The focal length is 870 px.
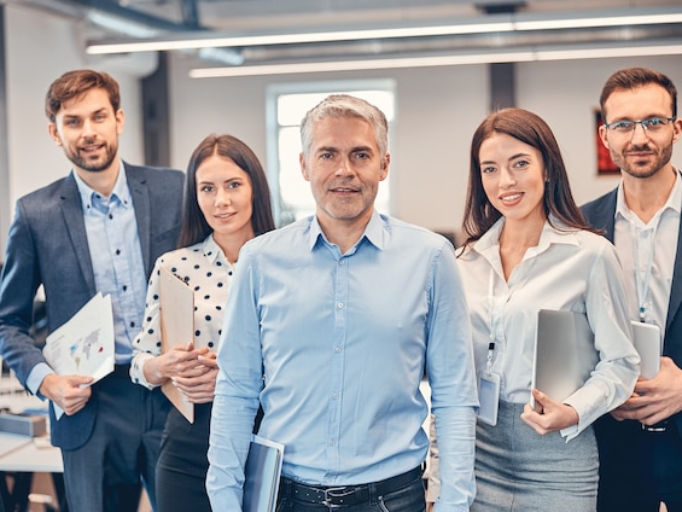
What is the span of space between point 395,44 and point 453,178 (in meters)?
1.83

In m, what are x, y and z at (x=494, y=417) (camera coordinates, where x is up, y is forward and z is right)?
(-0.37, 2.02, 0.35)

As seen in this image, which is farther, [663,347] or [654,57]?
[654,57]

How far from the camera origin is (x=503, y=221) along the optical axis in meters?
2.24

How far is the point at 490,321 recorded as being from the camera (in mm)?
2075

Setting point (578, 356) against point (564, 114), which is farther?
point (564, 114)

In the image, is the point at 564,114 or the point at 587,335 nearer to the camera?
the point at 587,335

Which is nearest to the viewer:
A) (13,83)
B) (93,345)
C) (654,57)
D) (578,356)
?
(578,356)

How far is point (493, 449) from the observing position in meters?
2.07

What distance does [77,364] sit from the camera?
8.44ft

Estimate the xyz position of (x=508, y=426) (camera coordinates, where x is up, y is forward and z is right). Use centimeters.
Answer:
(-40, 205, 39)

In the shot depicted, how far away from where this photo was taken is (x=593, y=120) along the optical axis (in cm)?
1054

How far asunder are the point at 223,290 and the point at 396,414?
717 millimetres

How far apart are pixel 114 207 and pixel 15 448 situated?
1236mm

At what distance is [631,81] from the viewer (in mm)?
2351

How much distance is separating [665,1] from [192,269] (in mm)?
9183

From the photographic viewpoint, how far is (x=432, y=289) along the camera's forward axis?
1877mm

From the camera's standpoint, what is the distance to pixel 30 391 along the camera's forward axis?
8.65 feet

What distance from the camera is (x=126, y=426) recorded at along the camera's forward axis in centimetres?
256

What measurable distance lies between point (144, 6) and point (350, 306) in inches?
368

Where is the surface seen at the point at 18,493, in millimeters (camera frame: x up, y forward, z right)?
(-921, 3385, -1251)

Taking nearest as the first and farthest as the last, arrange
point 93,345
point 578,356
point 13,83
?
point 578,356, point 93,345, point 13,83

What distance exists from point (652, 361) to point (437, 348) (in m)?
0.60
